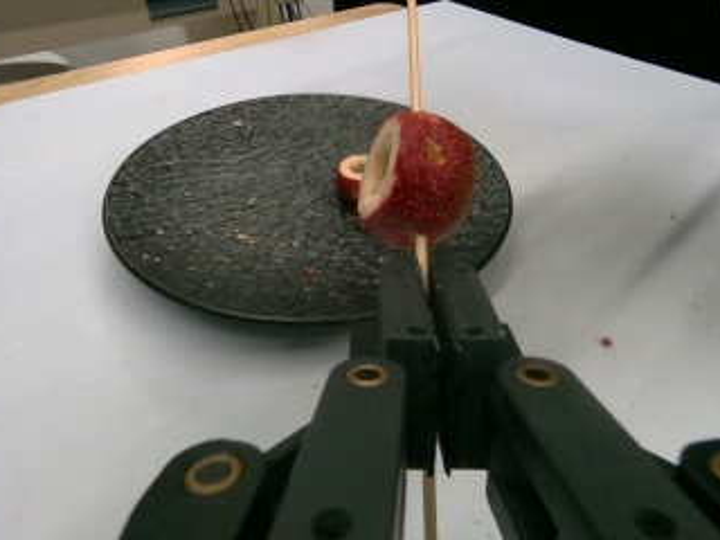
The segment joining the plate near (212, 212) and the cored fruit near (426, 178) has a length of 157 millimetres.
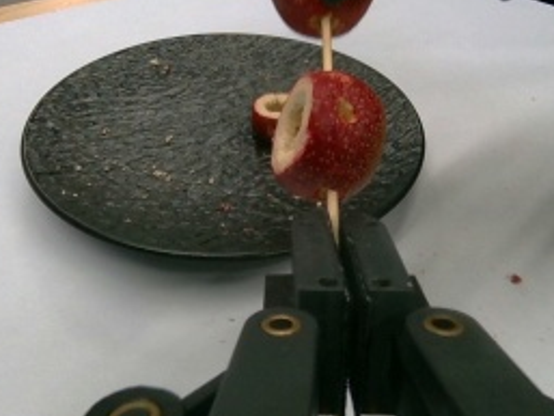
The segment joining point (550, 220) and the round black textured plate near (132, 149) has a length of 219 millimetres.
